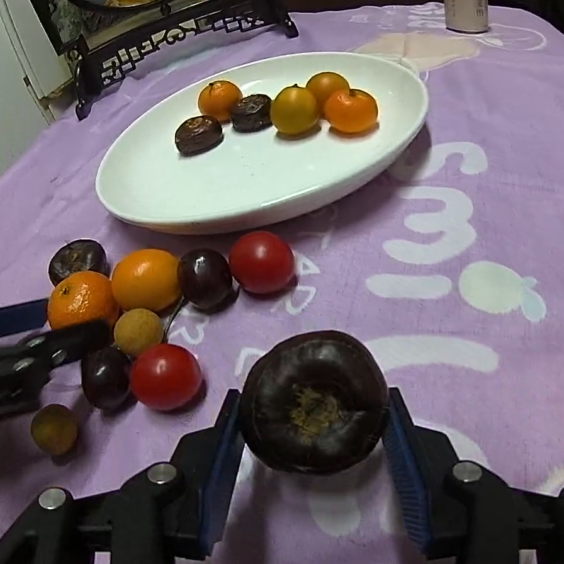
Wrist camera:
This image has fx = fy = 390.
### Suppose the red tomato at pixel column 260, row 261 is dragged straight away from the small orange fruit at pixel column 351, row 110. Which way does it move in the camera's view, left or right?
left

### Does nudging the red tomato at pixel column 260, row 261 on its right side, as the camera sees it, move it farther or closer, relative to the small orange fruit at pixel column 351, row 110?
farther

